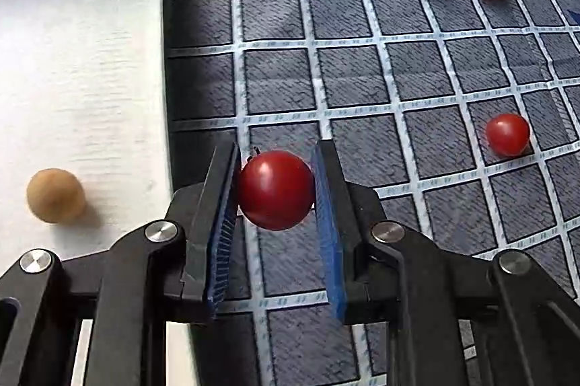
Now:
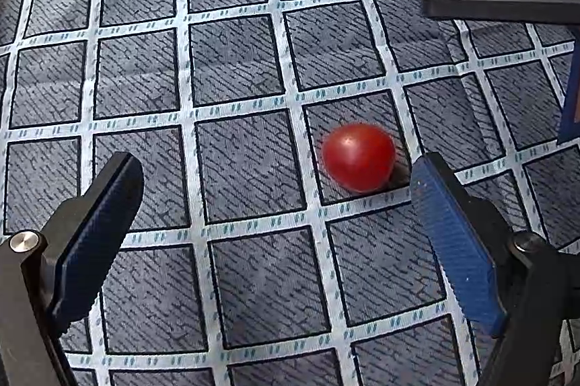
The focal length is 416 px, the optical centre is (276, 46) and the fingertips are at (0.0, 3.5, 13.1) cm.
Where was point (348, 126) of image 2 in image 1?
[500, 115]
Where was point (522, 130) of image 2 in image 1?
out of view
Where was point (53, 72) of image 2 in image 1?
[283, 71]
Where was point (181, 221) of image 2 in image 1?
[403, 178]
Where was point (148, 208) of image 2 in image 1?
[380, 171]
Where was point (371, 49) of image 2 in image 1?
[500, 69]
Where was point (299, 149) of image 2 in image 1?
[468, 130]
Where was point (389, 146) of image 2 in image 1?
[527, 127]
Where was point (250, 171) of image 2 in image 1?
[442, 144]
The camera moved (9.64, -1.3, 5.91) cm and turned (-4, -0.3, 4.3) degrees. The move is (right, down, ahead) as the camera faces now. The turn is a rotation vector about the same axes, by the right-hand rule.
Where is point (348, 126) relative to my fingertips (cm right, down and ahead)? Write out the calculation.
In image 1: (500, 115)
Lens distortion: too large to triangulate
Depth by eye ≈ 13.0 cm
Right of the camera = (x - centre x) · depth / focal length = (348 - 276) · 13.0 / 416 = 2.2 cm
Down from the camera = (y - centre y) · depth / focal length = (126 - 46) · 13.0 / 416 = 2.5 cm
Offset = (right, down, depth) - fingertips = (2.2, 2.5, 13.0) - (0.0, 3.5, 13.1) = (2.2, -1.0, -0.1) cm
If I closed now, would that point be between the fingertips? maybe
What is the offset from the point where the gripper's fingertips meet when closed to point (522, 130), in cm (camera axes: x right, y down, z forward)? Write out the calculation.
In image 1: out of view, so can't triangulate
Depth by eye ≈ 14.1 cm
Right of the camera ≈ 9.7 cm
Down from the camera ≈ 3.3 cm
Offset = (right, down, depth) - fingertips = (9.7, 3.3, 14.1) - (0.0, 3.5, 13.1) = (9.7, -0.2, 1.0) cm
If I closed now, would that point be between the fingertips? no
